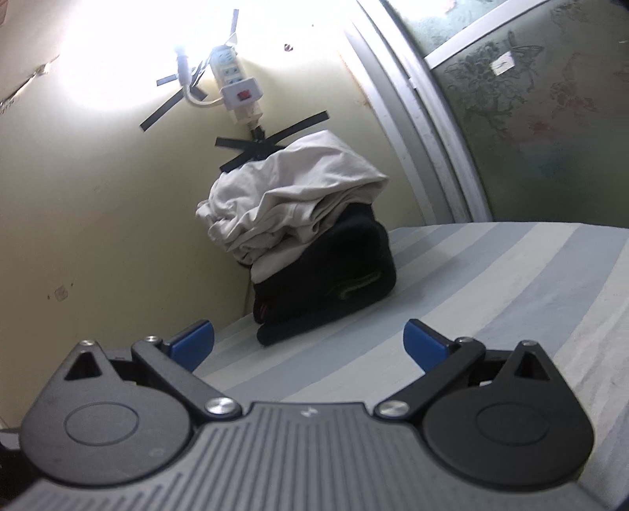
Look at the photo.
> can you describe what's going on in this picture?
a two-fingered gripper with blue pads is facing a bed-like surface covered in striped fabric. a pile of white and black cloth sits near the wall, under some electrical gear held up with black tape. there's a frosted, patterned glass panel on the right.
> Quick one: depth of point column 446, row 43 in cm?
31.0 centimetres.
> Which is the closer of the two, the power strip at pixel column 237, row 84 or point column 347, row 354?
Point column 347, row 354.
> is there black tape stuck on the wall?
yes, several pieces of it
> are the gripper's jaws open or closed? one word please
open
